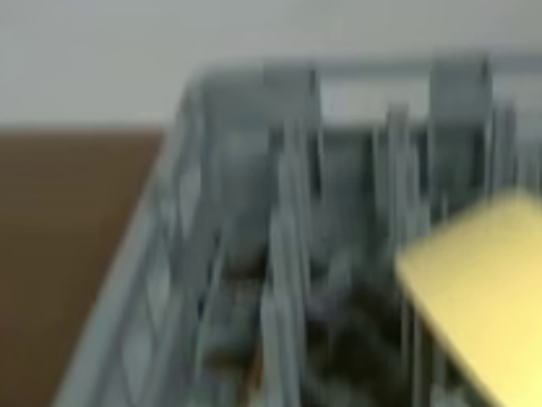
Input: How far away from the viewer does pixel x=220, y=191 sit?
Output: ~49.2 centimeters
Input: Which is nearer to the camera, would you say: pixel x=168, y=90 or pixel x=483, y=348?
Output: Pixel x=483, y=348
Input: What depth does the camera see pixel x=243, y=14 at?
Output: ~61.6 centimeters
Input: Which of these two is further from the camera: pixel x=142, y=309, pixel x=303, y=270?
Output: Pixel x=303, y=270
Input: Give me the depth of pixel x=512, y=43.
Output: ~59.9 centimeters
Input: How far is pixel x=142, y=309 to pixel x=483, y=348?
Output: ~12.9 centimeters
